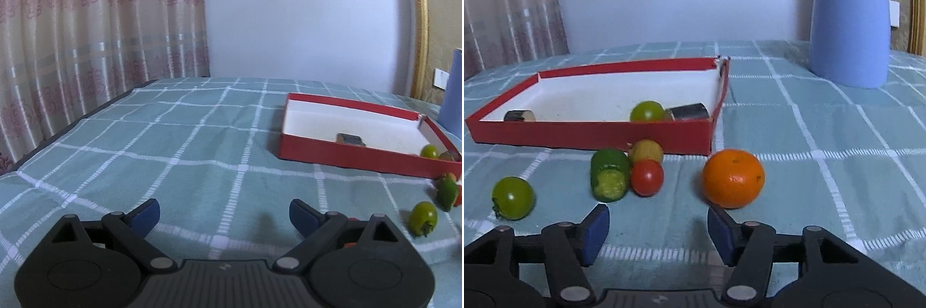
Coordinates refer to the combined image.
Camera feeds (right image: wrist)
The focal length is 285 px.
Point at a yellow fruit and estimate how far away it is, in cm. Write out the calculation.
Pixel: (647, 150)
Opposite edges: (629, 152), (662, 150)
Apparent size = sqrt((662 - 629)^2 + (152 - 150)^2) = 33 px
Physical size ≈ 2.6 cm
Depth = focal length * physical size / apparent size = 285 * 2.6 / 33 = 22.5 cm
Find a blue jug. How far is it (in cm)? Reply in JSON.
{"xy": [850, 17], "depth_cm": 30.9}
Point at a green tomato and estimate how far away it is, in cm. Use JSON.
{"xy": [647, 112], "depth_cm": 26.6}
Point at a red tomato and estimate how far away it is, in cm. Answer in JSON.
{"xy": [647, 177], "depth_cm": 20.0}
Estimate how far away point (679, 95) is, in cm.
35.6
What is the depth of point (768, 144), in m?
0.247
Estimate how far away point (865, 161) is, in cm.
20.2
